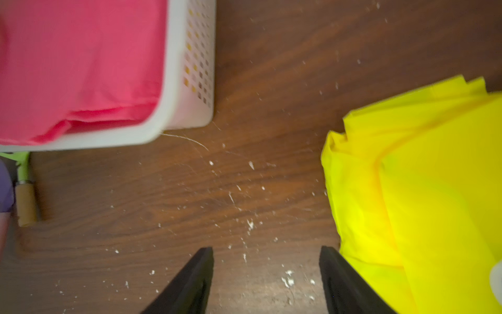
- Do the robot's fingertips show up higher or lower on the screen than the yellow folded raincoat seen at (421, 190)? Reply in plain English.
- In the camera image, the robot's fingertips appear lower than the yellow folded raincoat seen at (421, 190).
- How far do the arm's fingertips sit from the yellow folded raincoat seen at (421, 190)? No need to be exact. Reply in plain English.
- 14 centimetres, roughly.
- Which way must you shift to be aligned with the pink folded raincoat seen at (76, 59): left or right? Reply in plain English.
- The answer is left.
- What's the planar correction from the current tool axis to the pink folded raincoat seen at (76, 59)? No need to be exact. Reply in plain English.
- Aligning the claw with the pink folded raincoat seen at (76, 59) in the gripper's own frame takes 17 centimetres to the left and 9 centimetres up.
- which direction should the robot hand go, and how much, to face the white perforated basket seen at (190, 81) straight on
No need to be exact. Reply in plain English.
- Move the gripper 7 centimetres to the left and 7 centimetres up.
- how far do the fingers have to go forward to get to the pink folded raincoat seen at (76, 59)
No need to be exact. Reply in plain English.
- Looks like 12 centimetres.
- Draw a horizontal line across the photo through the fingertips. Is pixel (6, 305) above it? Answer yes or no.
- No.
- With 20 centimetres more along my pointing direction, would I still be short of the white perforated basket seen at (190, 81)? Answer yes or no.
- No
